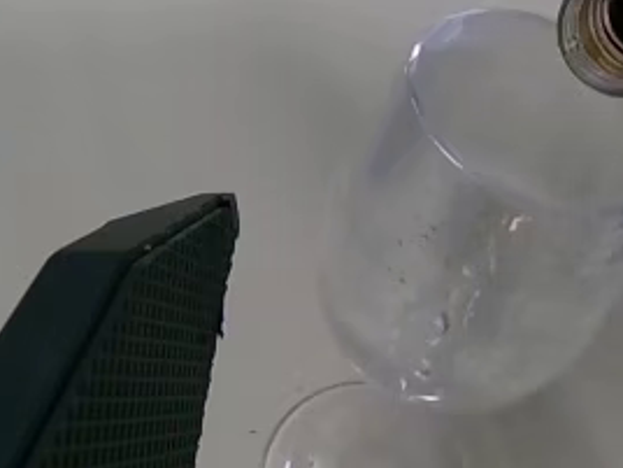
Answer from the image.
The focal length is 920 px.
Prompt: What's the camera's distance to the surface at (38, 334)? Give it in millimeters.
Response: From where the picture was taken, the surface at (38, 334) is about 72 mm away.

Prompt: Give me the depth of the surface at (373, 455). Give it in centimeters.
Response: Seen from the camera, the surface at (373, 455) lies at a depth of 31.4 cm.

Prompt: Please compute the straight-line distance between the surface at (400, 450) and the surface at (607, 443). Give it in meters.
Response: The Euclidean distance from the surface at (400, 450) to the surface at (607, 443) measures 0.073 m.

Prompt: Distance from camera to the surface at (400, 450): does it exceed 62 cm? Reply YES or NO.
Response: NO.

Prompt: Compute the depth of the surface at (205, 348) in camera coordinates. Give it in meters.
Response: The distance from the camera to the surface at (205, 348) is 0.095 m.

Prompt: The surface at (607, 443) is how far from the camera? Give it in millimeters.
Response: The surface at (607, 443) is at a depth of 320 mm.

